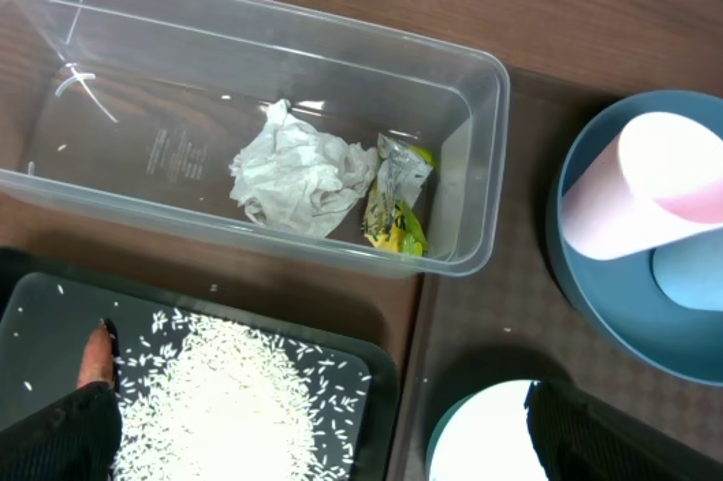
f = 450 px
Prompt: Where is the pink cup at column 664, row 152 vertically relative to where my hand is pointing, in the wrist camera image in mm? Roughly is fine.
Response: 6 mm up.

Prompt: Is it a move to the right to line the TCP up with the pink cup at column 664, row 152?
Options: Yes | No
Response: Yes

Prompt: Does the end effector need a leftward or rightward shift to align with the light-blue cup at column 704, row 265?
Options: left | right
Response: right

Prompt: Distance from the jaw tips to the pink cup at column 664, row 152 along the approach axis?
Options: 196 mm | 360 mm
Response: 196 mm

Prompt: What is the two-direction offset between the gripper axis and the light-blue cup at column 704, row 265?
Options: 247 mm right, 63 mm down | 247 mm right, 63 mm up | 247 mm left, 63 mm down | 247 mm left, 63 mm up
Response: 247 mm right, 63 mm down

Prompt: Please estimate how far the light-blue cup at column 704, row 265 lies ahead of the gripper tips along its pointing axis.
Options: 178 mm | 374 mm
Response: 178 mm

